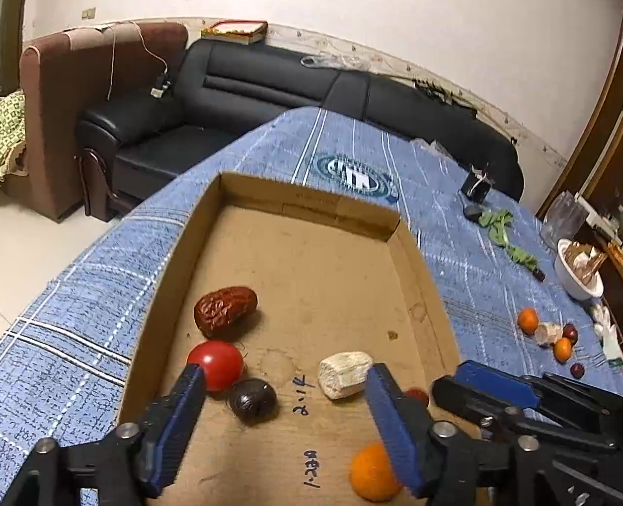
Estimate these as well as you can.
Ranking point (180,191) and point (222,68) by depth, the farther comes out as point (222,68).
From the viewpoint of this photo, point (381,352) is 22.5 centimeters away.
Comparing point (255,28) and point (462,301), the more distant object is point (255,28).
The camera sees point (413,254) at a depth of 29.6 centimeters.
